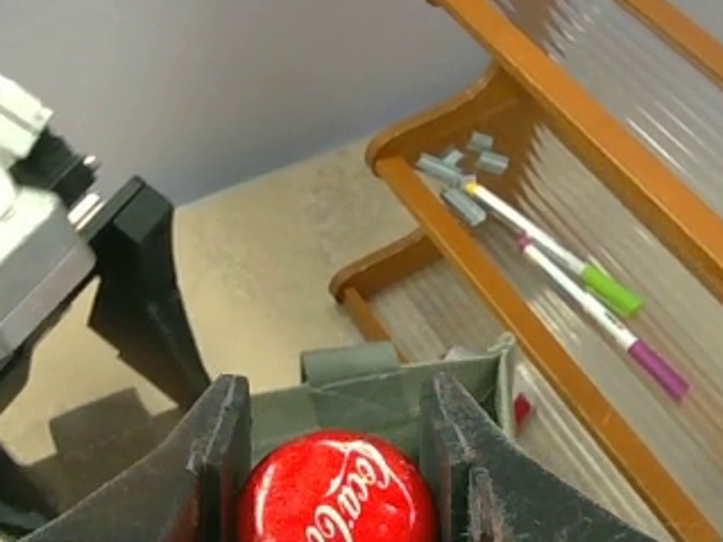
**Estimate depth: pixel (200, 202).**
approximately 0.83 meters

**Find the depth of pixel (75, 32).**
approximately 0.69 meters

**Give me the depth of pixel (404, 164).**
approximately 0.63 meters

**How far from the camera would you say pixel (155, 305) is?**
approximately 0.32 meters

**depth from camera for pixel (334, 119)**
approximately 0.89 meters

